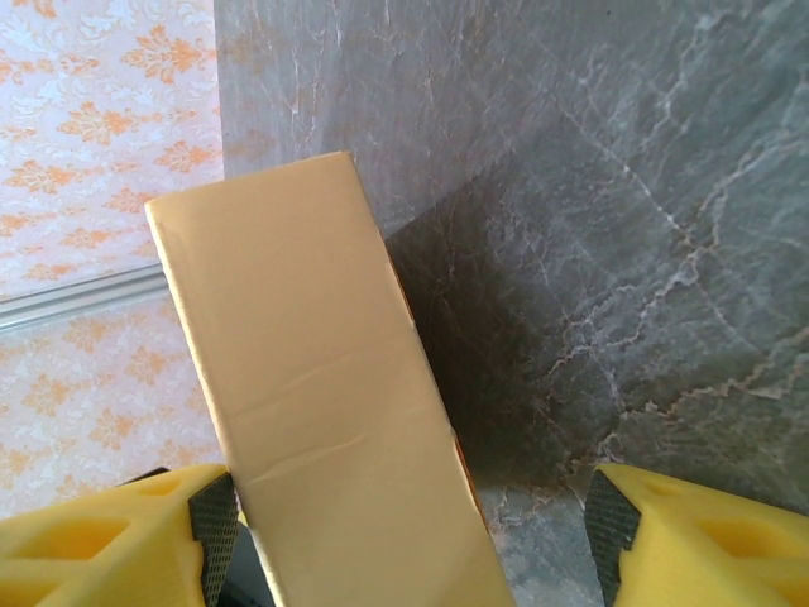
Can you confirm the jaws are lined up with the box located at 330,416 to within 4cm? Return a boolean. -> true
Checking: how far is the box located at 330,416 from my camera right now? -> approximately 9.2cm
